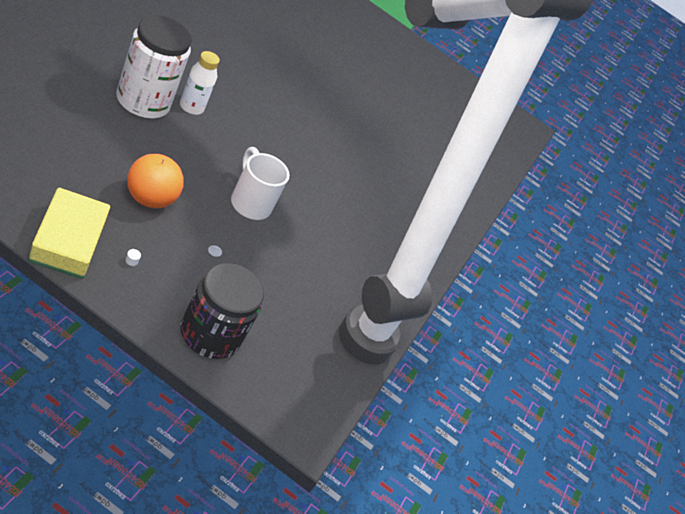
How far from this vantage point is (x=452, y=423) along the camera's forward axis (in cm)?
251.1

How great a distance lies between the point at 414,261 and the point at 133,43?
0.557m

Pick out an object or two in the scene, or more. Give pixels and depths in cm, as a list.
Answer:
- mug (255,191): 135.0 cm

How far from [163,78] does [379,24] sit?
690mm

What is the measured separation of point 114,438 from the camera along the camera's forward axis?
2.071 m

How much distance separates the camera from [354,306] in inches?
51.67

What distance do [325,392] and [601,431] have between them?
1.737 m

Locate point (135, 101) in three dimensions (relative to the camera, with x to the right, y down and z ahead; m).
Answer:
(-0.324, -0.244, 1.410)

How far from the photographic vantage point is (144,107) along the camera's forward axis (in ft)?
4.649

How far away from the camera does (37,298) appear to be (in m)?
2.231

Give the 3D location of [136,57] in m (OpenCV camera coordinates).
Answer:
(-0.311, -0.301, 1.364)

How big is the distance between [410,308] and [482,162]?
0.241m

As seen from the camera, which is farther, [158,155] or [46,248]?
[158,155]

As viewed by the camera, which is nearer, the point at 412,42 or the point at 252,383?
the point at 252,383

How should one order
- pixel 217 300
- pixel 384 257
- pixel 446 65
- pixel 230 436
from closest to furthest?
1. pixel 217 300
2. pixel 384 257
3. pixel 446 65
4. pixel 230 436

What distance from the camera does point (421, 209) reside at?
1.151 metres

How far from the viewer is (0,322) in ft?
7.040

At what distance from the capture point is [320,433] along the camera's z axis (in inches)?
46.58
